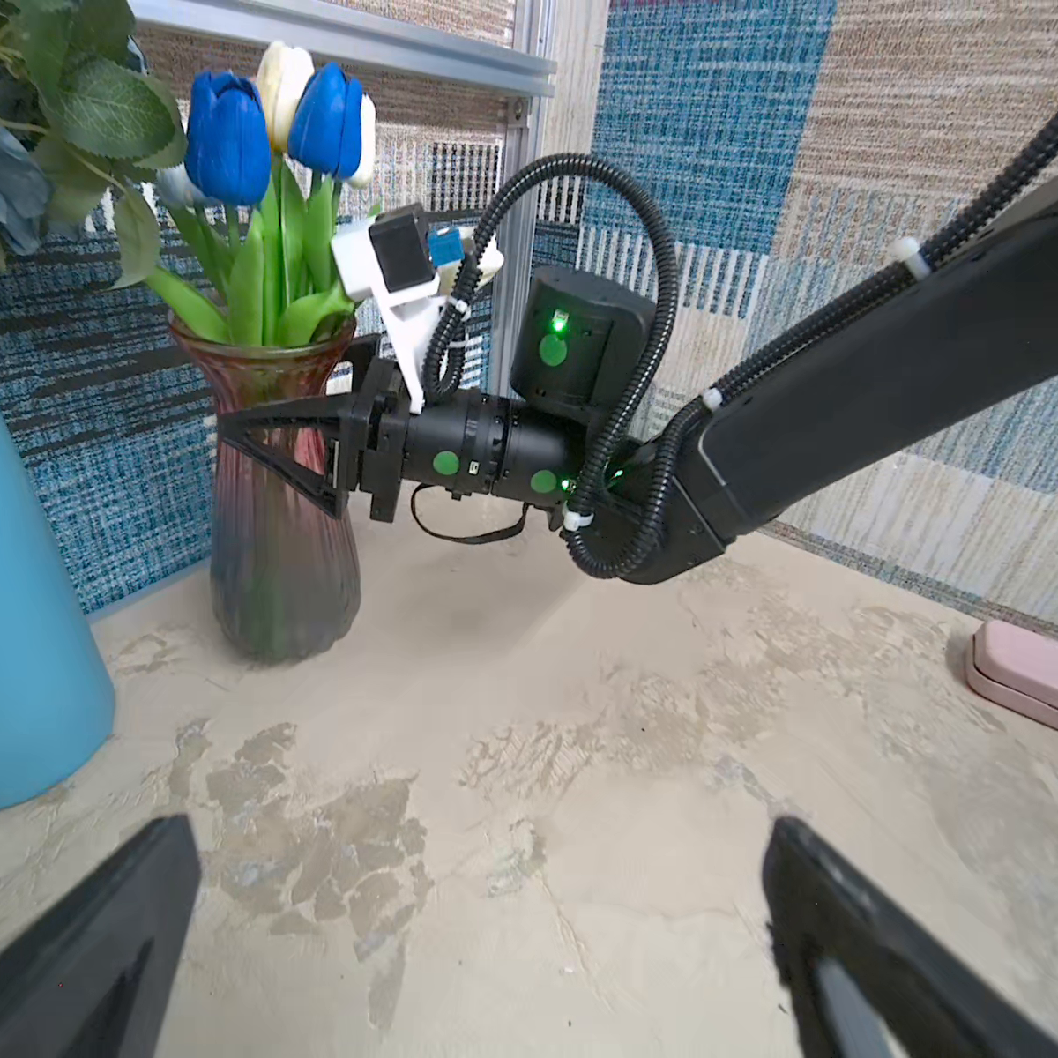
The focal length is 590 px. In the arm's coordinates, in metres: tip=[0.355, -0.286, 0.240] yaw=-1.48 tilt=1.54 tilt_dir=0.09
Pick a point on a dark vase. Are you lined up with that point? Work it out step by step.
Dark vase: at (283, 567)
Going straight down, the gripper lands: below the image
Offset right in the image ≈ -0.110 m
Offset up in the image ≈ 0.257 m
Image right, in the arm's axes = (cos(yaw), sin(yaw)) = (cos(-1.48), sin(-1.48)) = (0.091, -0.996)
Image up, in the arm's axes = (-sin(yaw), cos(yaw)) = (0.996, 0.091)
Move = offset right × image right + offset up × image up = -0.110 × (0.091, -0.996) + 0.257 × (0.996, 0.091) = (0.246, 0.133) m
Target = tip + move = (0.355, -0.286) + (0.246, 0.133) = (0.601, -0.153) m
Distance to move = √(0.246² + 0.133²) = 0.280 m
Lined up (within 0.02 m)? 0.280 ≥ 0.02, so no
